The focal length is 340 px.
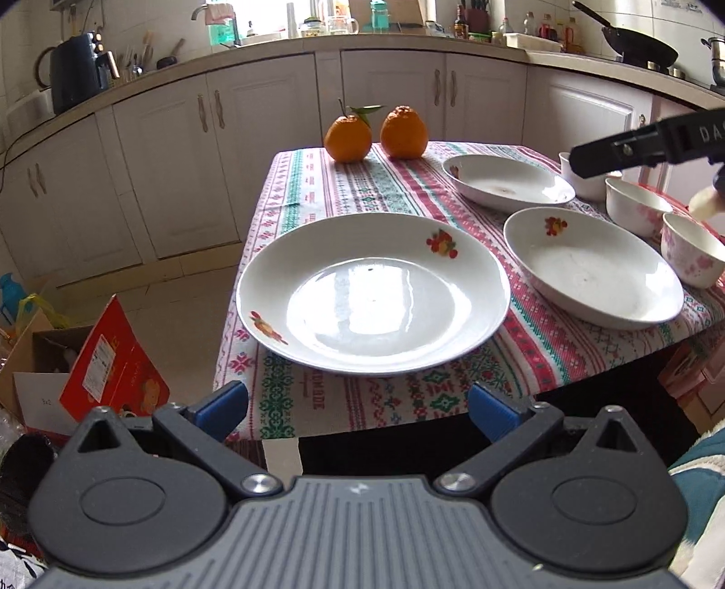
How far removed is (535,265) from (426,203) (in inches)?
6.26

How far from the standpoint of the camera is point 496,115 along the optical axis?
1121 millimetres

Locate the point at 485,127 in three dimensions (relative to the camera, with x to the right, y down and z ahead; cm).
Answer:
(50.3, -70.7, 115.0)

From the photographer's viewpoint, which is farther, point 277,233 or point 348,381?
point 277,233

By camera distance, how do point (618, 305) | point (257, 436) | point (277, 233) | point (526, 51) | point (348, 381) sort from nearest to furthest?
point (257, 436) → point (348, 381) → point (618, 305) → point (277, 233) → point (526, 51)

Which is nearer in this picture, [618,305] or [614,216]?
[618,305]

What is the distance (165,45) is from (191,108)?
632mm

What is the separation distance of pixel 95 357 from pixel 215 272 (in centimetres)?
82.1

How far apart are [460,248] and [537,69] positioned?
126.4 cm

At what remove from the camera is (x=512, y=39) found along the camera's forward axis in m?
0.944

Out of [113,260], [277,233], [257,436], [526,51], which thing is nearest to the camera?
[257,436]

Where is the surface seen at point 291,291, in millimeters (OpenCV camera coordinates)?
(-51, -10, 248)

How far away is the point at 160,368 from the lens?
94.3 cm

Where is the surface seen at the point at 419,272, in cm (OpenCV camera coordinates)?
(4.8, -2.6, 26.7)

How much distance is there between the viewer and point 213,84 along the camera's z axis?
87.0 centimetres

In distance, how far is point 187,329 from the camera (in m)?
1.076

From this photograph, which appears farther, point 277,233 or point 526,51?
point 526,51

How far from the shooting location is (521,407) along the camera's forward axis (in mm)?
96

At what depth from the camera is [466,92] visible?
1.048m

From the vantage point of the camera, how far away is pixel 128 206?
1050 millimetres

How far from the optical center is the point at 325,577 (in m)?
0.037

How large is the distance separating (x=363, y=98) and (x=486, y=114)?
0.499 meters

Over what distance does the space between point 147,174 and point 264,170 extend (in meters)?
0.458
